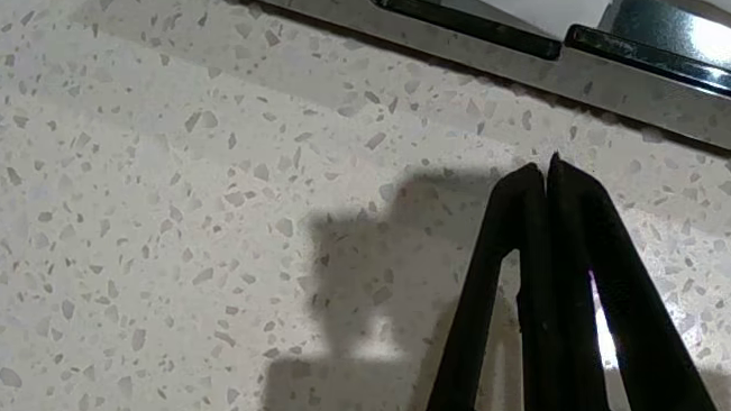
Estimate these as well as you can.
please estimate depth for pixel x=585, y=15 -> 15.0 centimeters
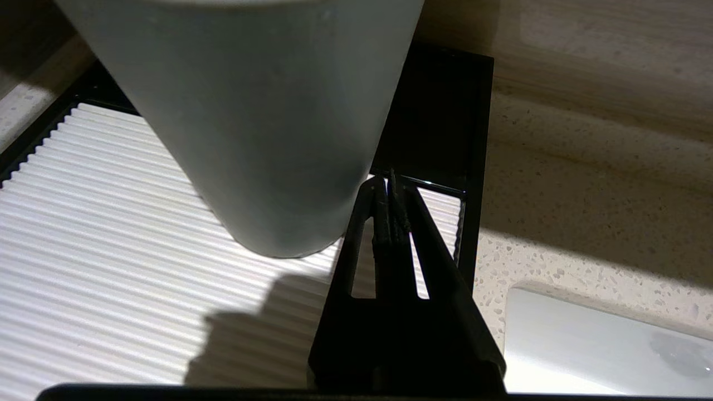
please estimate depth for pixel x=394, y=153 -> 18.1 centimeters
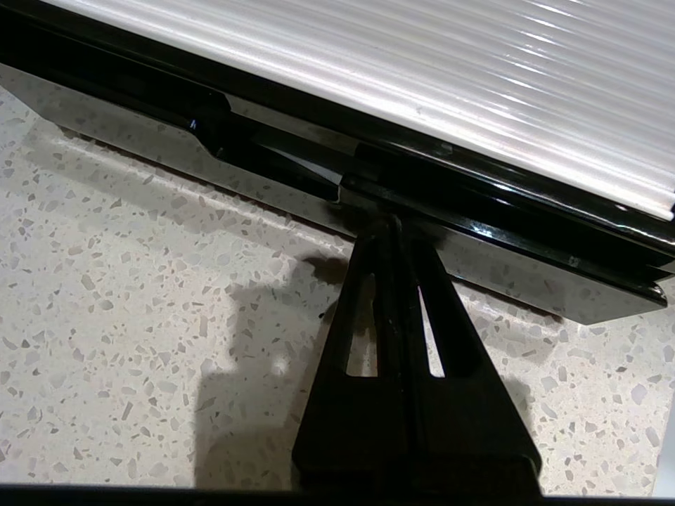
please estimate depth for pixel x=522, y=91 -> 11.1 centimeters
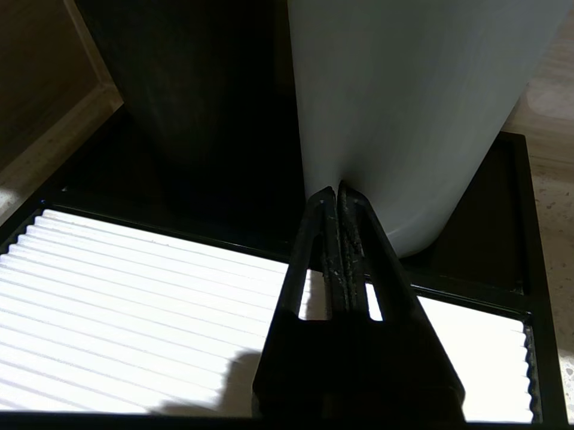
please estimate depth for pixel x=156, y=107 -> 14.9 centimeters
